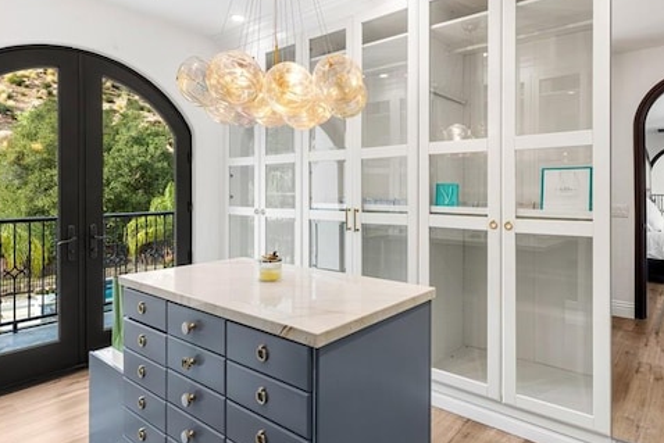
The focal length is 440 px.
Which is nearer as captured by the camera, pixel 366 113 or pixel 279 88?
pixel 279 88

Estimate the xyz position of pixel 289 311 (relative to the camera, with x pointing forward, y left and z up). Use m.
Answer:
(1.48, 0.14, -0.30)

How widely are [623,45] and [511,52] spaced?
0.54 meters

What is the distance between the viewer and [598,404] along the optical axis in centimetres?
225

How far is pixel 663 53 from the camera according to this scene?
200cm

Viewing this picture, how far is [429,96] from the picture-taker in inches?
110

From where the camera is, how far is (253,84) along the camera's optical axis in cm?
173

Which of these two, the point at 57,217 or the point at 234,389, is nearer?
the point at 234,389

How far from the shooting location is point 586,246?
90.0 inches

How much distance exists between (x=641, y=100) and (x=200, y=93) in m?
2.08

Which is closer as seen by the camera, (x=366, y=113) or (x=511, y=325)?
(x=511, y=325)

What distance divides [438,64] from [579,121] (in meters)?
0.94

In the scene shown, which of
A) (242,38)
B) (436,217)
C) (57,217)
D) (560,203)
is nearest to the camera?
(560,203)

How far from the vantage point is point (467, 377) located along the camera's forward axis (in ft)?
9.05

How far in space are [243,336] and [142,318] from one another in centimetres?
69

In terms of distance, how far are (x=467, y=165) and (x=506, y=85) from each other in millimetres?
509

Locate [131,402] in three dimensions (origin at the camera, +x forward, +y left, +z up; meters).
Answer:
(2.06, 0.91, -0.82)

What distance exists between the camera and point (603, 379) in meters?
2.22

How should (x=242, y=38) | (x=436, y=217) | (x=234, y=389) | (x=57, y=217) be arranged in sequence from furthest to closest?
1. (x=242, y=38)
2. (x=57, y=217)
3. (x=436, y=217)
4. (x=234, y=389)

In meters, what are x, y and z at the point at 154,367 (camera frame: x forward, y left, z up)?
(1.89, 0.74, -0.61)

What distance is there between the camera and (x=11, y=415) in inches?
109

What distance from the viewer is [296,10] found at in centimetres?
340

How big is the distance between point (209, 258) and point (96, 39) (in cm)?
208
